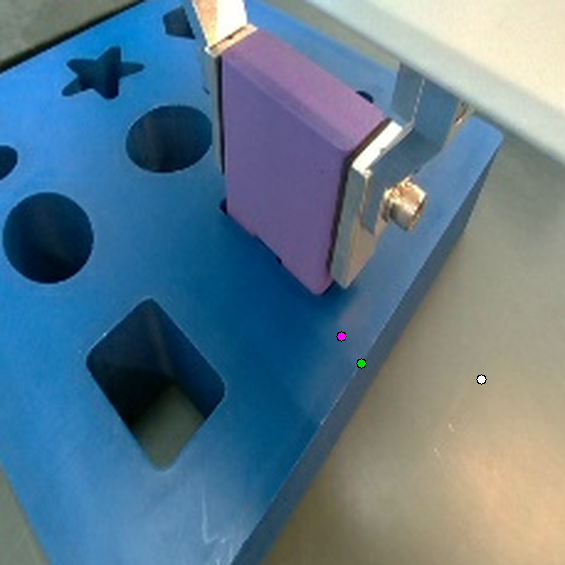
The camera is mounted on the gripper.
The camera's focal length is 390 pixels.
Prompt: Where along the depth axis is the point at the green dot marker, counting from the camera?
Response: The camera sees the point at the green dot marker at a depth of 136 millimeters.

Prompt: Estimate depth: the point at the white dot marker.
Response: Measured from the camera, the point at the white dot marker is 193 millimeters away.

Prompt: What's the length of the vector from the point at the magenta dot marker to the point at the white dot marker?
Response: The distance separating the point at the magenta dot marker and the point at the white dot marker is roughly 95 millimeters.

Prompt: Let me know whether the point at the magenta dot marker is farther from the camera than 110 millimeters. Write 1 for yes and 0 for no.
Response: 1

